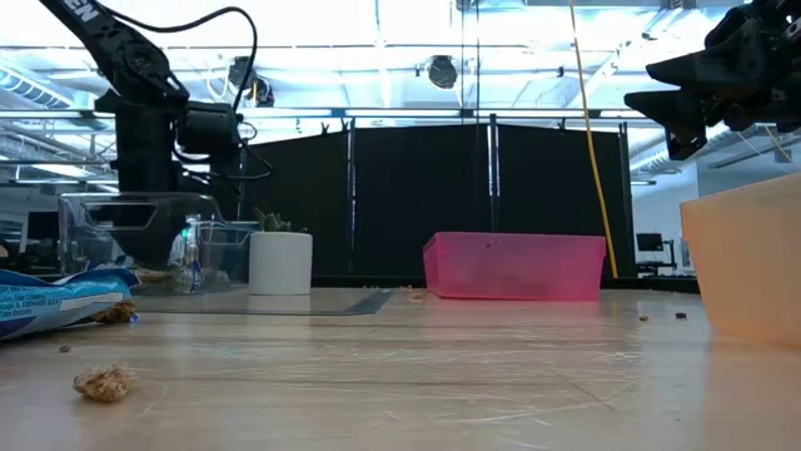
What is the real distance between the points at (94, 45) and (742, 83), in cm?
63.1
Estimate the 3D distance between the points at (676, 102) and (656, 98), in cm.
2.0
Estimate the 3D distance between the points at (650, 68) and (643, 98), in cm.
4.3
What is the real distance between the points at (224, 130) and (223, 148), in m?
0.023
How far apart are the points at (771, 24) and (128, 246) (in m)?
0.684
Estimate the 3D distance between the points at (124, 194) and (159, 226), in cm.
5.5
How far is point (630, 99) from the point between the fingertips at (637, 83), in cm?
1.9
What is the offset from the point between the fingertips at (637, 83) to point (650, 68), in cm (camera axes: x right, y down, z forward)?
-0.1, -0.6, -2.1
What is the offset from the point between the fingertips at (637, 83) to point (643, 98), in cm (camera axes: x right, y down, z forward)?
1.5, 0.9, 1.6
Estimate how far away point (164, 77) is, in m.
0.474
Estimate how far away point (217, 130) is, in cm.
51.1
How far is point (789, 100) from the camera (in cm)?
34.5
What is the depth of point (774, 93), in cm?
33.9
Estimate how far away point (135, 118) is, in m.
0.463
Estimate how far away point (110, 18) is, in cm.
46.3
